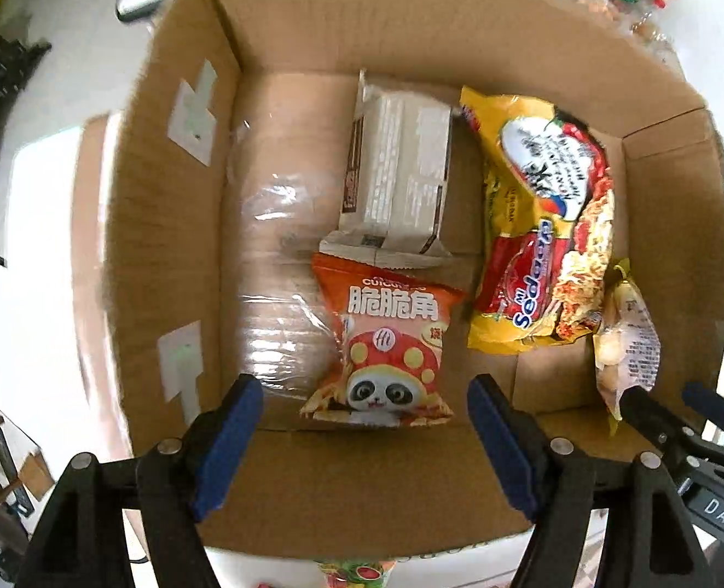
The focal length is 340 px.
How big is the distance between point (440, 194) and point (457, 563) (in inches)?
12.86

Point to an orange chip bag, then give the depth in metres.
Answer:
(383, 348), 0.157 metres

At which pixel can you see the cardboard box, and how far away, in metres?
(185, 255), 0.140 metres

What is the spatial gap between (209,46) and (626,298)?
28.5 centimetres

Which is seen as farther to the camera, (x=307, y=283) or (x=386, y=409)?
(x=307, y=283)

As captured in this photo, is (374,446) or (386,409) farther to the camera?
(374,446)

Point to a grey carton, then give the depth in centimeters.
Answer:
(399, 168), 16.3 centimeters

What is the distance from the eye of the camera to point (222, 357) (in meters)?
0.19

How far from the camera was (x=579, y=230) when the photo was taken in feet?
0.54

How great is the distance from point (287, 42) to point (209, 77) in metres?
0.05

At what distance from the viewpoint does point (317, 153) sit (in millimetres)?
184

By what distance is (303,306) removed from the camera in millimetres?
192

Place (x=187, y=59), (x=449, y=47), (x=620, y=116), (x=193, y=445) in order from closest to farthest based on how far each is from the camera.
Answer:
(x=193, y=445)
(x=187, y=59)
(x=449, y=47)
(x=620, y=116)

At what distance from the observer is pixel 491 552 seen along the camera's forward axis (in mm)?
242

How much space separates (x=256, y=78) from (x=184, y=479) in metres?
0.21

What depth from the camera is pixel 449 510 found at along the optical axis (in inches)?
5.02

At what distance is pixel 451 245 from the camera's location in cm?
19.9

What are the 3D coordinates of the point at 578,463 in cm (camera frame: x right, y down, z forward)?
(5.3, 4.2, 6.2)

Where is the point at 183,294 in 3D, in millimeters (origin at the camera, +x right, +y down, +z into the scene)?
(-82, 1, 139)

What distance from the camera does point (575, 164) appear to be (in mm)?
167

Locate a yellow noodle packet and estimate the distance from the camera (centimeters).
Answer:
(542, 222), 16.1 centimeters
